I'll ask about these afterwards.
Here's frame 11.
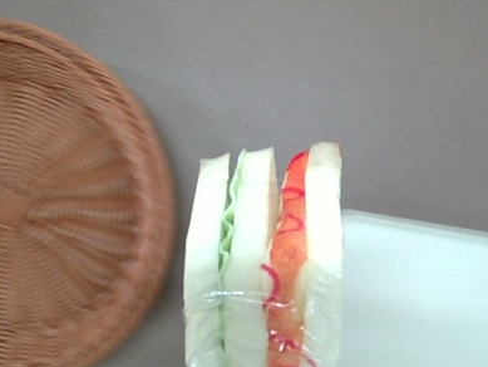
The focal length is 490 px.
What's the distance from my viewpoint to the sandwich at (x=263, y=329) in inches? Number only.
5.1
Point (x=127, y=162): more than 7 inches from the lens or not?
Yes.
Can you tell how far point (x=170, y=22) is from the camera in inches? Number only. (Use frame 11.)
17.9
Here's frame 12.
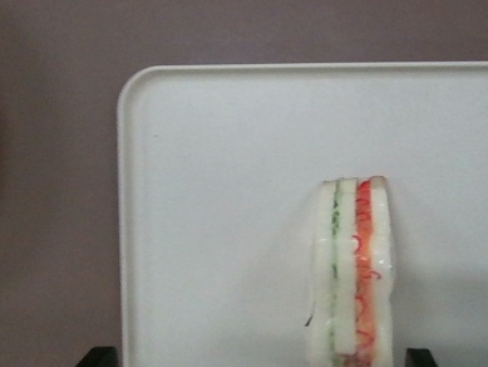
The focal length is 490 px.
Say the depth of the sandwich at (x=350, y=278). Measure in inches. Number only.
11.8
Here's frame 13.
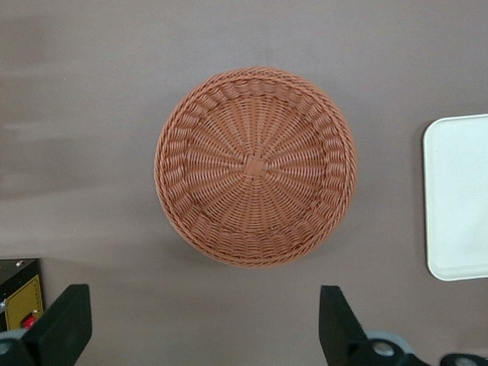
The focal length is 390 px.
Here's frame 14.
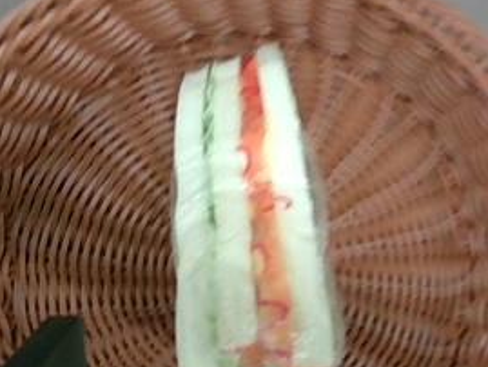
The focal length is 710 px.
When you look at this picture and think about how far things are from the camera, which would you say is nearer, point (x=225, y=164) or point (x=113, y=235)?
point (x=225, y=164)
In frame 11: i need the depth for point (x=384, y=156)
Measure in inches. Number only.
17.3
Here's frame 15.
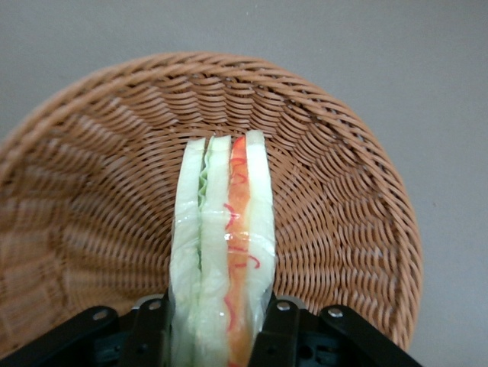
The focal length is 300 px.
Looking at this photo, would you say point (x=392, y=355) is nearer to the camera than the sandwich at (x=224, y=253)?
Yes.
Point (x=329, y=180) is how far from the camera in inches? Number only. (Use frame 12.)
14.3
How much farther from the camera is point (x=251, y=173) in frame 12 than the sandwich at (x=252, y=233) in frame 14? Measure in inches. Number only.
5.2
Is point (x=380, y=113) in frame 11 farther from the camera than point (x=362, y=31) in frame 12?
Yes.
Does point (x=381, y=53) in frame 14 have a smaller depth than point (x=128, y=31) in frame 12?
Yes.
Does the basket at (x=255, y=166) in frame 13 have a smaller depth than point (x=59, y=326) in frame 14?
No.
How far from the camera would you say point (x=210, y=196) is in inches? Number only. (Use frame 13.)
24.2
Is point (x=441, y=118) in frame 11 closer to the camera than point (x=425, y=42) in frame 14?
No.
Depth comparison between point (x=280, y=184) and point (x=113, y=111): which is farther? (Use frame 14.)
point (x=113, y=111)
